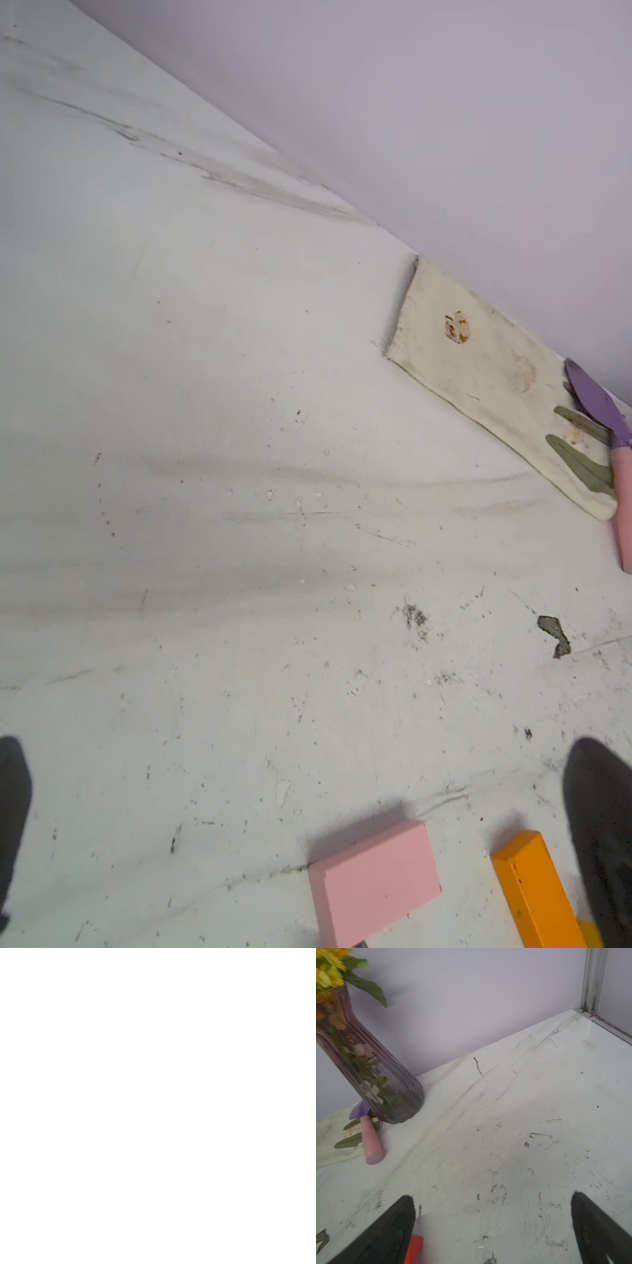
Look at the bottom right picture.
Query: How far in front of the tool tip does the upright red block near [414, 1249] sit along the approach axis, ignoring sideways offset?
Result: 5.1 centimeters
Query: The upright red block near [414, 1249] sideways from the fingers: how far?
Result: Left by 8.6 centimeters
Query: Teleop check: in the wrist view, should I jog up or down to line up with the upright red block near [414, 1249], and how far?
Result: Down by 15.0 centimeters
